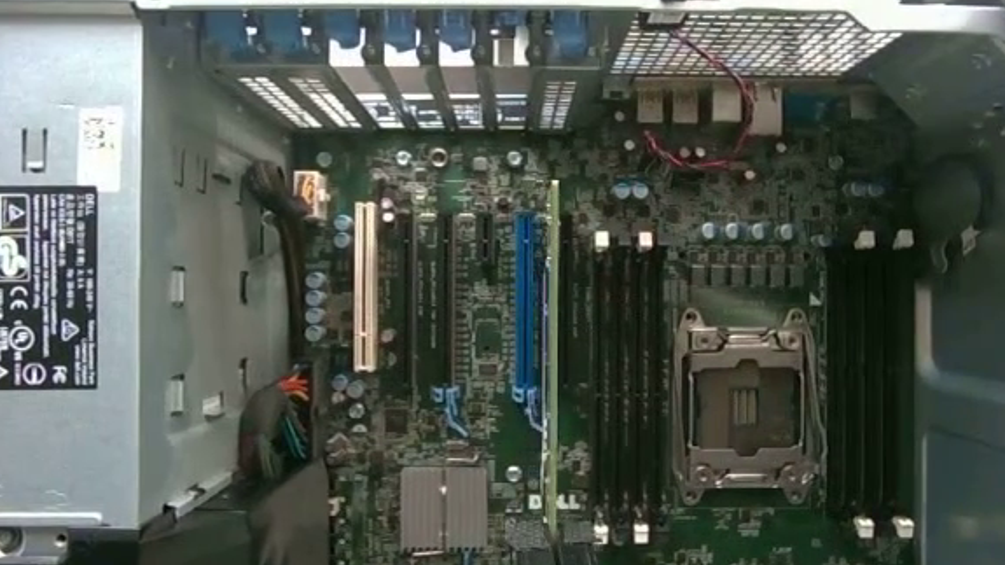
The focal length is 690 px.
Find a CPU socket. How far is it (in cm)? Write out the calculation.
Location: (750, 431)
Endpoints: (748, 329), (748, 487)
Span in pixels = 487 - 329 = 158 px
Actual span ≈ 8.2 cm
Depth = focal length * actual span / span in pixels = 690 * 8.2 / 158 = 35.8 cm
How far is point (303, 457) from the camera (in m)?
0.334
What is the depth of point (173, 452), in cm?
23.9
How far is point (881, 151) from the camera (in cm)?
36.4
